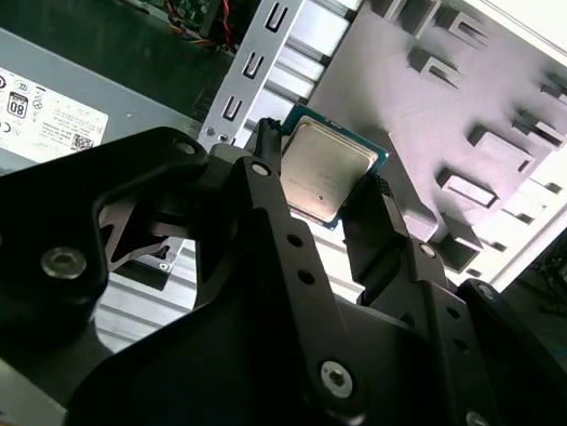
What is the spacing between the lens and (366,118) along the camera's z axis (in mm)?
368

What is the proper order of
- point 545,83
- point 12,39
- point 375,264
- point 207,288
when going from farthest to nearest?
1. point 545,83
2. point 12,39
3. point 375,264
4. point 207,288

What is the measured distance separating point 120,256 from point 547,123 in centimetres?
37.9

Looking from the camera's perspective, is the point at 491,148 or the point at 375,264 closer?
the point at 375,264

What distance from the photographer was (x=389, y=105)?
0.36 m

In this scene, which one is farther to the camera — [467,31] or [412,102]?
[412,102]

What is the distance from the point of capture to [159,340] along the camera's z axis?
66 mm

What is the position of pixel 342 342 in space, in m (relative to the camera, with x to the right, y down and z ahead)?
(0.010, 0.021, 0.070)

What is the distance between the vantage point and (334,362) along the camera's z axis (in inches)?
2.62

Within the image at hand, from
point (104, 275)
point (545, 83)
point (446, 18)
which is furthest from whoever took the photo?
point (545, 83)

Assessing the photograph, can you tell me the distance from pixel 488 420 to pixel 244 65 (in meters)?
0.16

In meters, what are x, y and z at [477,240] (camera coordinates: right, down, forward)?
(0.186, 0.026, 0.408)

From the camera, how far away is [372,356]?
0.08m

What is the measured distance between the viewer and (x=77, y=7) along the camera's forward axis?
0.26m

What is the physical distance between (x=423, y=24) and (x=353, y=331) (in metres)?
0.27

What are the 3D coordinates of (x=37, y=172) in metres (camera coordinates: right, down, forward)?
(-0.046, -0.008, 0.080)

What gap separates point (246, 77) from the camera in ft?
0.61

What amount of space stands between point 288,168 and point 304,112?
0.02 meters

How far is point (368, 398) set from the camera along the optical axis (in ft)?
0.21

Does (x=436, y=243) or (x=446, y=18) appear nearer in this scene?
(x=446, y=18)

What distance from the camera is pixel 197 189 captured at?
0.345 ft

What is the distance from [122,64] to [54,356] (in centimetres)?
19.7
